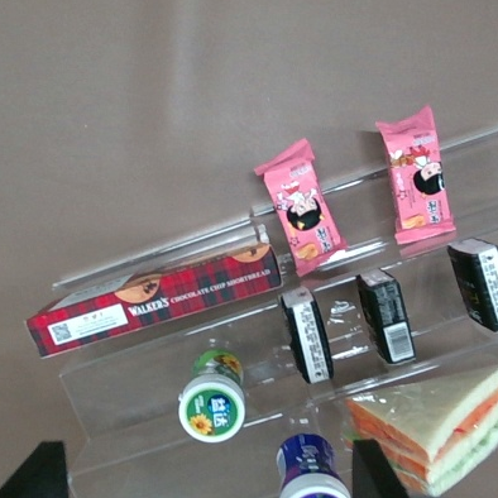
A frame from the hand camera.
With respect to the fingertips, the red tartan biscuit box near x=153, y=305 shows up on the left side of the frame.
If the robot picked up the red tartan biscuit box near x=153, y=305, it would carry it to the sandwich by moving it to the right in the frame.
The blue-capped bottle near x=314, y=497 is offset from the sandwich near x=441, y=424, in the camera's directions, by 85 millimeters left, 57 millimeters down and 15 millimeters forward.
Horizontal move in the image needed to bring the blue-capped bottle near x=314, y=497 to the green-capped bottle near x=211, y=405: left.
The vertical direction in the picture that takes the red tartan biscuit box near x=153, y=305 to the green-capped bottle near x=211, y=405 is down.
